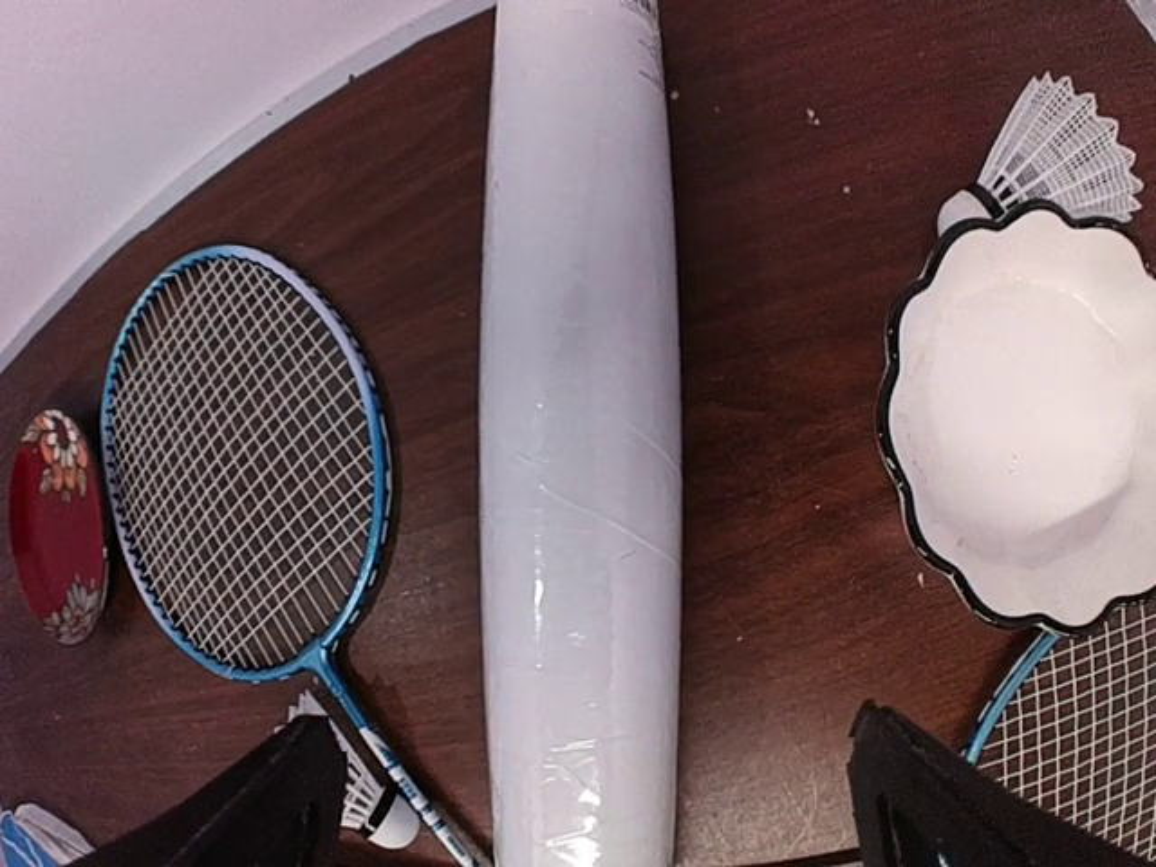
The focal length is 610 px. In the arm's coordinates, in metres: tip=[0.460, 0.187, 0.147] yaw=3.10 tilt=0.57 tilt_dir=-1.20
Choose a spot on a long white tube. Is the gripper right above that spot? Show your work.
Long white tube: pixel (580, 297)
Spot straight below the gripper: (665, 643)
Offset right in the picture ≈ -0.021 m
Offset up in the picture ≈ 0.102 m
Picture right, in the arm's axes = (cos(yaw), sin(yaw)) = (cos(3.10), sin(3.10)) = (-0.999, 0.042)
Picture up, in the arm's axes = (-sin(yaw), cos(yaw)) = (-0.042, -0.999)
Move = offset right × picture right + offset up × picture up = -0.021 × (-0.999, 0.042) + 0.102 × (-0.042, -0.999) = (0.017, -0.103) m
Target = tip + move = (0.460, 0.187) + (0.017, -0.103) = (0.477, 0.084) m
Distance to move = √(0.017² + (-0.103)²) = 0.104 m
Lined up (within 0.02 m)? 0.104 ≥ 0.02, so no
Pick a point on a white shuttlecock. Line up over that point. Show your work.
White shuttlecock: pixel (374, 811)
Spot straight below the gripper: (665, 643)
Offset right in the picture ≈ -0.126 m
Offset up in the picture ≈ -0.094 m
Picture right, in the arm's axes = (cos(yaw), sin(yaw)) = (cos(3.10), sin(3.10)) = (-0.999, 0.042)
Picture up, in the arm's axes = (-sin(yaw), cos(yaw)) = (-0.042, -0.999)
Move = offset right × picture right + offset up × picture up = -0.126 × (-0.999, 0.042) + (-0.094) × (-0.042, -0.999) = (0.130, 0.089) m
Target = tip + move = (0.460, 0.187) + (0.130, 0.089) = (0.590, 0.276) m
Distance to move = √(0.130² + 0.089²) = 0.158 m
Lined up already (within 0.02 m)? 0.158 ≥ 0.02, so no
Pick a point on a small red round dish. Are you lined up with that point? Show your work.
Small red round dish: pixel (55, 492)
Spot straight below the gripper: (665, 643)
Offset right in the picture ≈ -0.406 m
Offset up in the picture ≈ 0.040 m
Picture right, in the arm's axes = (cos(yaw), sin(yaw)) = (cos(3.10), sin(3.10)) = (-0.999, 0.042)
Picture up, in the arm's axes = (-sin(yaw), cos(yaw)) = (-0.042, -0.999)
Move = offset right × picture right + offset up × picture up = -0.406 × (-0.999, 0.042) + 0.040 × (-0.042, -0.999) = (0.404, -0.057) m
Target = tip + move = (0.460, 0.187) + (0.404, -0.057) = (0.864, 0.130) m
Distance to move = √(0.404² + (-0.057)²) = 0.408 m
Lined up (within 0.02 m)? 0.408 ≥ 0.02, so no
